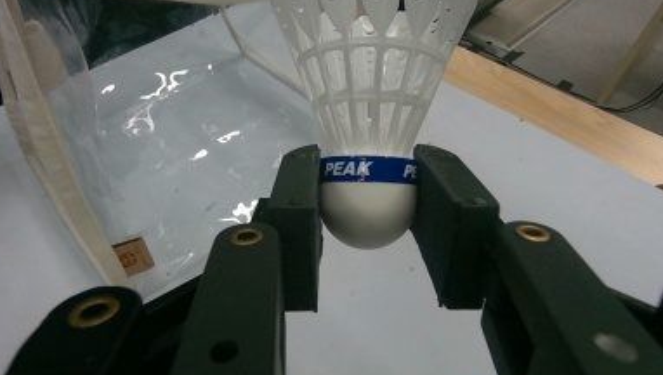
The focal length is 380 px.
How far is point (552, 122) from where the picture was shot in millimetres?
398

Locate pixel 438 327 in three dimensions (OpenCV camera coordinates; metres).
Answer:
(0.072, 0.094, 0.251)

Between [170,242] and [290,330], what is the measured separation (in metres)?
0.119

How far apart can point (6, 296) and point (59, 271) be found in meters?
0.035

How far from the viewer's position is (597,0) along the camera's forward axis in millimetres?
1952

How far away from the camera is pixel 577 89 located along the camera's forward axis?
4.939 feet

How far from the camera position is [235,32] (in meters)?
0.454

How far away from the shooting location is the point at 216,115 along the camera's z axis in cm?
38.6

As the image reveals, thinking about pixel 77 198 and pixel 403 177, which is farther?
pixel 77 198

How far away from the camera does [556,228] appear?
0.966ft

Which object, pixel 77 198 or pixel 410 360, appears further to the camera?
pixel 410 360

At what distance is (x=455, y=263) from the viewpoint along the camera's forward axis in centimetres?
7.7

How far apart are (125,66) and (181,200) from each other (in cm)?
21.8

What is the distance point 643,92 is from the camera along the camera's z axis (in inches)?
57.76

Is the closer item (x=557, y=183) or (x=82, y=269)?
(x=82, y=269)

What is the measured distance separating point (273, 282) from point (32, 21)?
177 mm

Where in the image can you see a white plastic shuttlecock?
(367, 91)

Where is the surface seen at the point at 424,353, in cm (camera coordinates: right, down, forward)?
(6.0, 10.7, 24.2)
